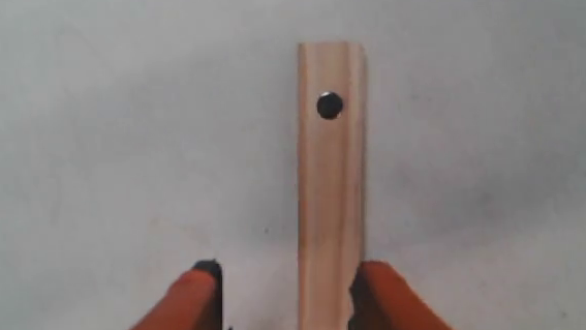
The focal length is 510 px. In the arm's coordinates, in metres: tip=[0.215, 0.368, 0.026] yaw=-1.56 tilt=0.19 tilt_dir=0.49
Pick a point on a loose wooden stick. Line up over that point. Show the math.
Loose wooden stick: at (332, 205)
Going straight down, the gripper lands at: (300, 249)
Gap right in the image ≈ 0.009 m
Gap up in the image ≈ 0.014 m
Image right, in the arm's axes = (cos(yaw), sin(yaw)) = (cos(-1.56), sin(-1.56)) = (0.011, -1.000)
Image up, in the arm's axes = (-sin(yaw), cos(yaw)) = (1.000, 0.011)
Move = gap right × image right + gap up × image up = 0.009 × (0.011, -1.000) + 0.014 × (1.000, 0.011) = (0.014, -0.009) m
Target = tip + move = (0.215, 0.368) + (0.014, -0.009) = (0.229, 0.359) m
Length of the move = √(0.014² + (-0.009)²) = 0.017 m
Lined up already (within 0.02 m)? 0.017 < 0.02, so yes
